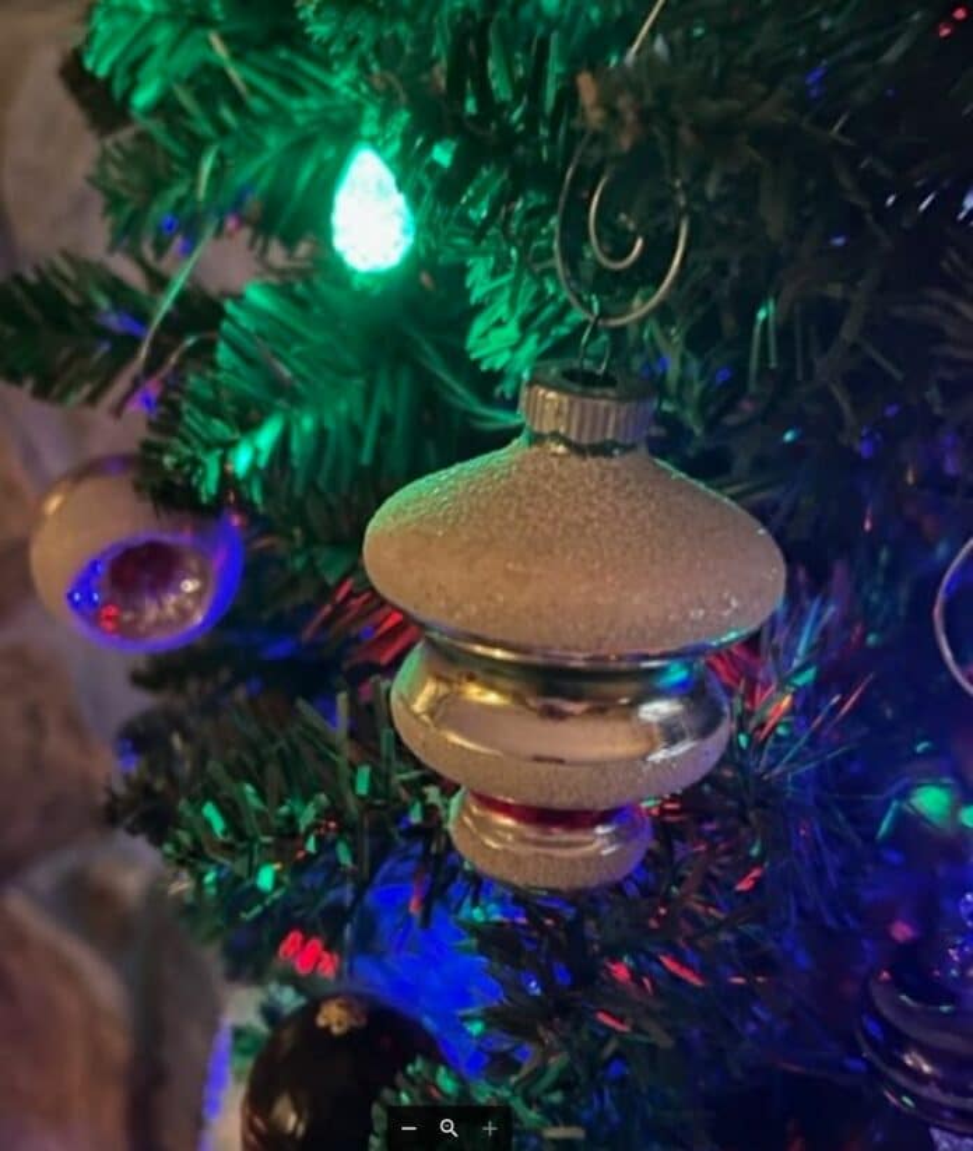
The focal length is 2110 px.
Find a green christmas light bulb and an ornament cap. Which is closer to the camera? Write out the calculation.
Green christmas light bulb: at (371, 214), depth ≈ 39.6 cm
Ornament cap: at (583, 409), depth ≈ 28.5 cm
Comparison: 28.5 < 39.6
Closer to the camera: ornament cap
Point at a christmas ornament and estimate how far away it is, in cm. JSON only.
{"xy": [566, 630], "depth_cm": 27.2}
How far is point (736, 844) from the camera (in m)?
0.35
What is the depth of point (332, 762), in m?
0.36
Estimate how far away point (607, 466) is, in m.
0.29
